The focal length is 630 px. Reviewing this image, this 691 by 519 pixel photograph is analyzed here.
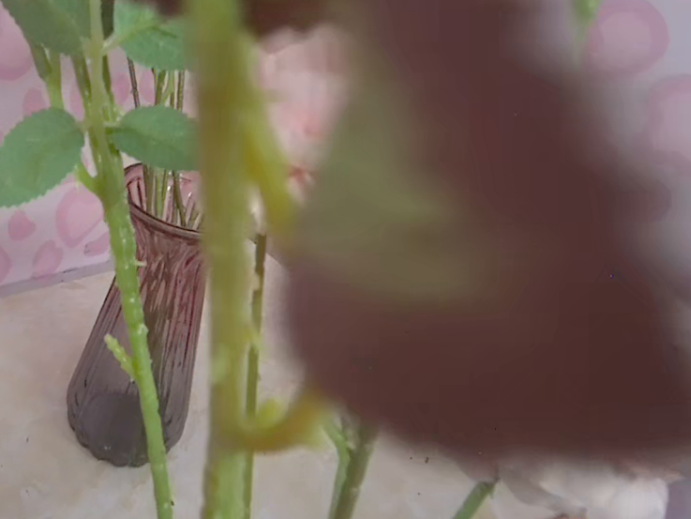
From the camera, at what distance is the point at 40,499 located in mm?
428

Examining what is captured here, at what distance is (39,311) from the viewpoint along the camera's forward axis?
1.920 ft

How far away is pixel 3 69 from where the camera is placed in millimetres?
505

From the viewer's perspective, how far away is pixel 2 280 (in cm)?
61.2

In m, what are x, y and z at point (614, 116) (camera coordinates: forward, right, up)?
(0.703, 0.228, 0.124)

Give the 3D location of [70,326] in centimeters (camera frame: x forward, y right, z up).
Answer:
(58.9, -27.0, -6.5)

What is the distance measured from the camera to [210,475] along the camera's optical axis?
0.10m

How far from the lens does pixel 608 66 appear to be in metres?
0.70

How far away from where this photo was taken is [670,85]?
676mm

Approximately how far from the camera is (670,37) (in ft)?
2.19

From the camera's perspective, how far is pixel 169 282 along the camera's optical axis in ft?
1.40
